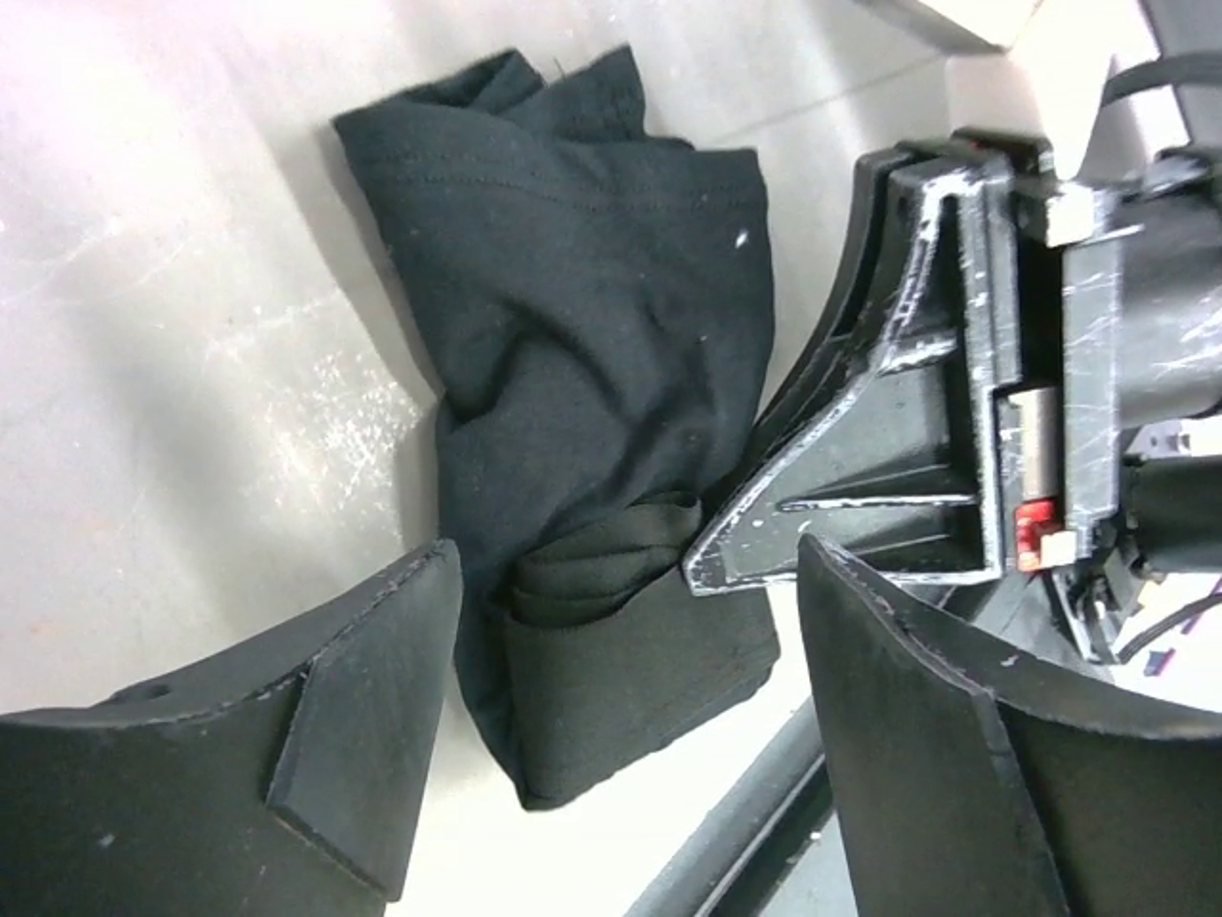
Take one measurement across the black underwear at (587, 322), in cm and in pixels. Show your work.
True span ≈ 18.8 cm
Endpoints: (530, 66), (679, 735)
Span in the image = √((679 − 530)² + (735 − 66)²) = 685 px
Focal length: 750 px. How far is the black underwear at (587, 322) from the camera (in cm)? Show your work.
Distance from the camera = focal length × true span ÷ span in the image = 750 × 18.8 ÷ 685 = 20.6 cm
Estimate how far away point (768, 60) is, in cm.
27.7
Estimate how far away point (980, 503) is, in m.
0.177
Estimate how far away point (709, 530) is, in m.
0.194
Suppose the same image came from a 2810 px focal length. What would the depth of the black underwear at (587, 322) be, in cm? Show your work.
Distance from the camera = focal length × true span ÷ span in the image = 2810 × 18.8 ÷ 685 = 77.1 cm
